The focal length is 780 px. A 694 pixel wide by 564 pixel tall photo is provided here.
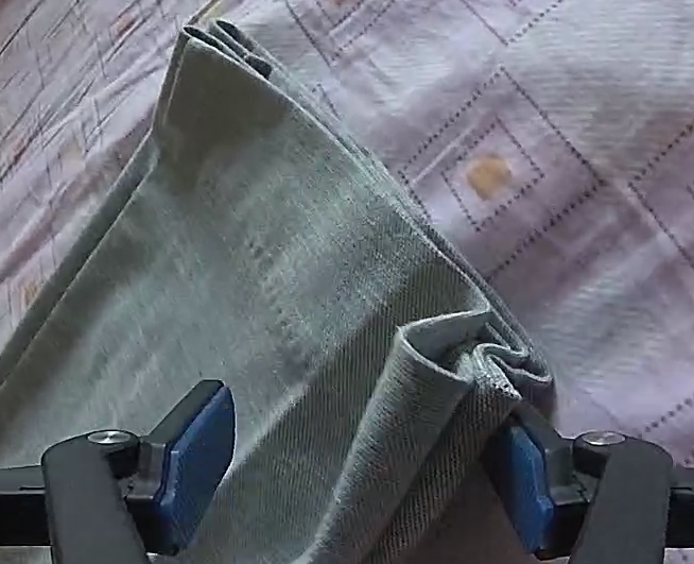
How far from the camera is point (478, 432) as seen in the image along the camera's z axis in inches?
4.74

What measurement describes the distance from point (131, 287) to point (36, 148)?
0.475 feet

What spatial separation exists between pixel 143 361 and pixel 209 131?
0.215ft

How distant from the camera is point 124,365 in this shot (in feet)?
0.657

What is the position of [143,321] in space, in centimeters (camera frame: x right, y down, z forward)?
(-5.2, 1.1, 19.9)

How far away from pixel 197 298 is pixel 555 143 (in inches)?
3.56

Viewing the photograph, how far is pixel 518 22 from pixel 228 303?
9.3 centimetres

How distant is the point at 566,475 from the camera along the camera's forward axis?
94 millimetres

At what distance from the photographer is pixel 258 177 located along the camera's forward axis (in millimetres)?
187

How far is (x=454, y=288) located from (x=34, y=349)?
0.141 m

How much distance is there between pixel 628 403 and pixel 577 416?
0.39 inches

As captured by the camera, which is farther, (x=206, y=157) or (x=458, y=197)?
(x=206, y=157)

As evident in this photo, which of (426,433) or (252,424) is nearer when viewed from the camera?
(426,433)

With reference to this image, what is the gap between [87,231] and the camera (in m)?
0.244

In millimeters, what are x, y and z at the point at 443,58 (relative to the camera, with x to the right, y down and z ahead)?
(23, -54, 185)

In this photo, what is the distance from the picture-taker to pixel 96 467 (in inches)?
3.50

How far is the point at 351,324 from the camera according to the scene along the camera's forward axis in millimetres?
155

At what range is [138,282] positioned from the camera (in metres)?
0.206

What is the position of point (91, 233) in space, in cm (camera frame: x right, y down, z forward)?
(-8.1, -1.5, 24.2)

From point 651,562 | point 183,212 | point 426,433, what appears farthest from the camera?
point 183,212

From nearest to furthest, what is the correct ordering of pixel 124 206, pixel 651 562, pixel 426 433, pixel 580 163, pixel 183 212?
pixel 651 562, pixel 426 433, pixel 580 163, pixel 183 212, pixel 124 206

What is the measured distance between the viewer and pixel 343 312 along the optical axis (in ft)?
0.514

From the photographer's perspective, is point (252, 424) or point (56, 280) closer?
point (252, 424)
